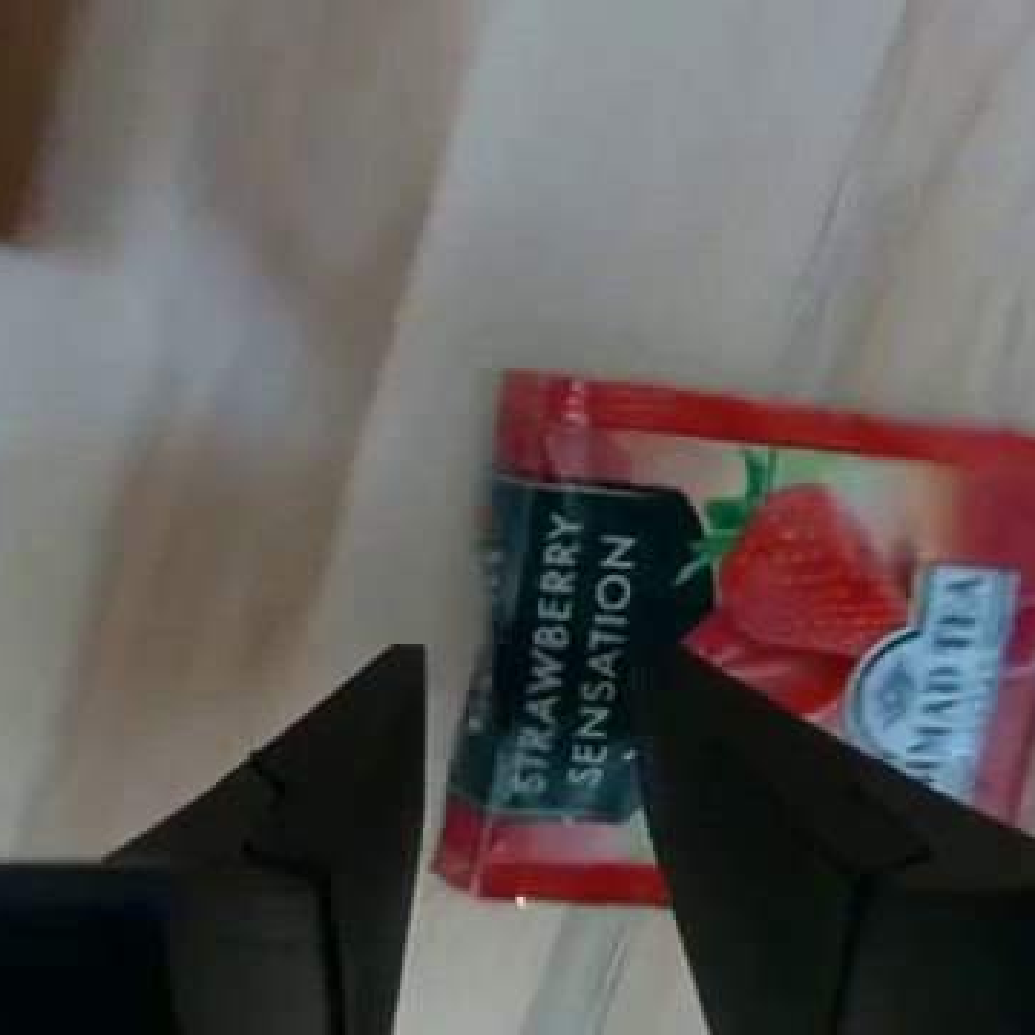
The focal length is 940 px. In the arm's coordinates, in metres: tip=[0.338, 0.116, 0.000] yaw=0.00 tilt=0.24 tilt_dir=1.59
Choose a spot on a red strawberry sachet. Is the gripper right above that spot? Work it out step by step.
Red strawberry sachet: pixel (777, 648)
Spot straight below the gripper: (537, 688)
Gap right in the image ≈ 0.029 m
Gap up in the image ≈ 0.005 m
Image right, in the arm's axes = (cos(yaw), sin(yaw)) = (cos(0.00), sin(0.00)) = (1.000, 0.000)
Image up, in the arm's axes = (-sin(yaw), cos(yaw)) = (0.000, 1.000)
Move = gap right × image right + gap up × image up = 0.029 × (1.000, 0.000) + 0.005 × (0.000, 1.000) = (0.029, 0.005) m
Goal = tip + move = (0.338, 0.116) + (0.029, 0.005) = (0.367, 0.121) m
Length of the move = √(0.029² + 0.005²) = 0.029 m
Lined up (within 0.02 m)? 0.029 ≥ 0.02, so no
